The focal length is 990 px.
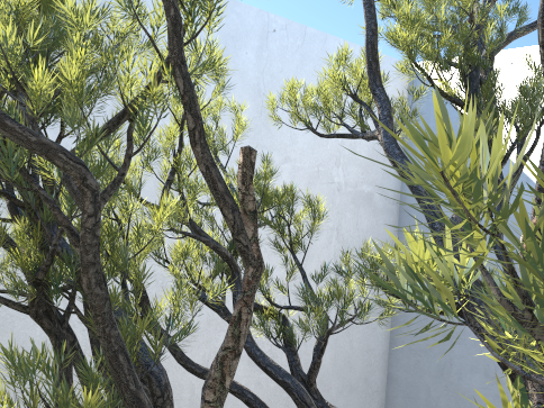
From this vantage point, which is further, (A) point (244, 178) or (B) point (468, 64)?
(B) point (468, 64)

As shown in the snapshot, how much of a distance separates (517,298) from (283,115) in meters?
5.07

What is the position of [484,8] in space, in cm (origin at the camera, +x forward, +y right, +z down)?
(222, 46, -42)

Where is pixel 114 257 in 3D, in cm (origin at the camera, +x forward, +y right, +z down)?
(143, -23, 8)

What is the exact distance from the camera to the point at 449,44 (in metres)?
2.14

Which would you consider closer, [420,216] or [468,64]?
[468,64]

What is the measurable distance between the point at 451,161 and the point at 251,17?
5.04m

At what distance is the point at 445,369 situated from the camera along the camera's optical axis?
5.68m

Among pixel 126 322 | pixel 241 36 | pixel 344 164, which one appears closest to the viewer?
pixel 126 322

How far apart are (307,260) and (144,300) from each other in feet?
11.8

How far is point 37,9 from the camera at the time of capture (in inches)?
59.3

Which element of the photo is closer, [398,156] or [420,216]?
[398,156]

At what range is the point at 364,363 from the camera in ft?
19.1

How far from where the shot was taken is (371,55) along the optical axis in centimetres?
203

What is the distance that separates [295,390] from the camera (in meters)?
1.86

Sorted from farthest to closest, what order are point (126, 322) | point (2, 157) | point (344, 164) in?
point (344, 164) → point (126, 322) → point (2, 157)

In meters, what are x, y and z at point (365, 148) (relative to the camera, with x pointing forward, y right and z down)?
(5.85, 0.54, -0.31)

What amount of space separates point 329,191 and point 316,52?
2.49ft

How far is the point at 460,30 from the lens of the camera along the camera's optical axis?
2100mm

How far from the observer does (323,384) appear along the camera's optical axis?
18.2 ft

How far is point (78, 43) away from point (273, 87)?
4.24 meters

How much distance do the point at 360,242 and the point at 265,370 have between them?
3956mm

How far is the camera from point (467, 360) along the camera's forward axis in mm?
5589
